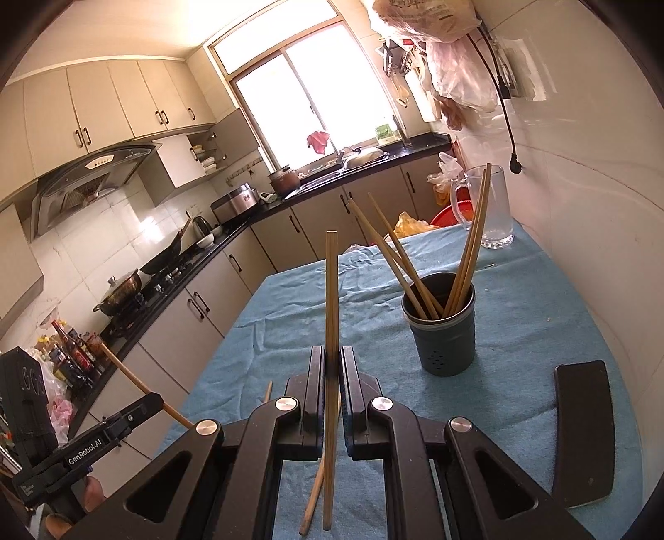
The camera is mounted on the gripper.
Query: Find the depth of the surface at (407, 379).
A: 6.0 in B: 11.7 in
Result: B
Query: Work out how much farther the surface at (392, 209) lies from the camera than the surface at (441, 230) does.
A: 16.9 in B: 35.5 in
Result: B
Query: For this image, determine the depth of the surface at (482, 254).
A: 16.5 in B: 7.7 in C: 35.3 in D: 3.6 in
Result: A
